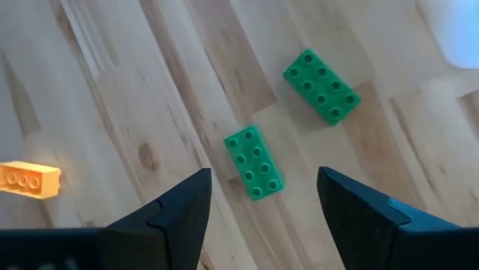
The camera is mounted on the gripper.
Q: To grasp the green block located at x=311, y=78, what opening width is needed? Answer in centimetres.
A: 3.1 centimetres
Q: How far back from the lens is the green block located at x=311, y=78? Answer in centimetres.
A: 20.5 centimetres
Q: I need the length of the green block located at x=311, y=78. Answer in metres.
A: 0.062 metres
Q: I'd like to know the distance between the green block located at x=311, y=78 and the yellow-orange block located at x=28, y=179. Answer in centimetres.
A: 32.7 centimetres
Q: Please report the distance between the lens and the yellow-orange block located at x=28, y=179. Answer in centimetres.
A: 27.6 centimetres
